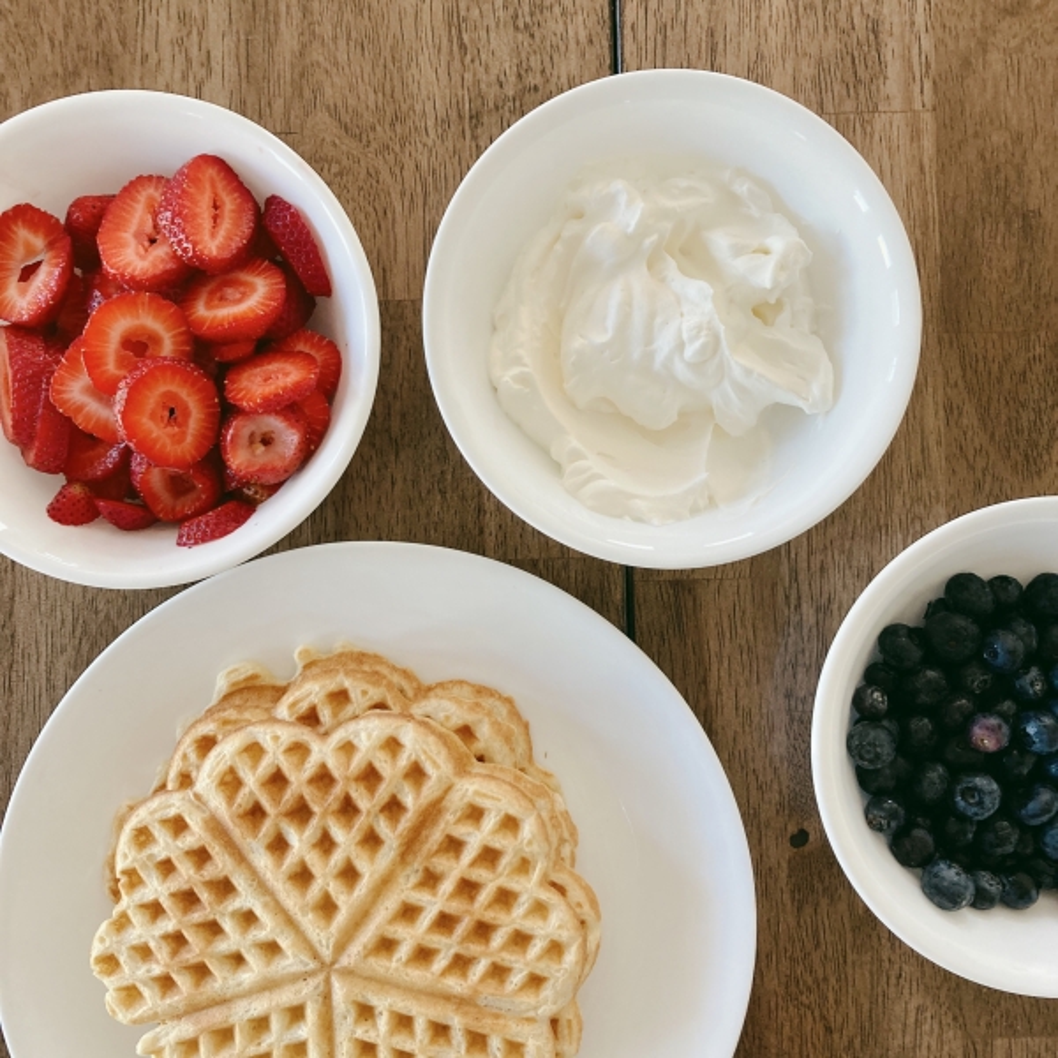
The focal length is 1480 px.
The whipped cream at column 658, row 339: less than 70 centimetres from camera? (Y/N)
Y
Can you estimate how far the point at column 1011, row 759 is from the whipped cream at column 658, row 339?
Roughly 182 millimetres in a straight line.
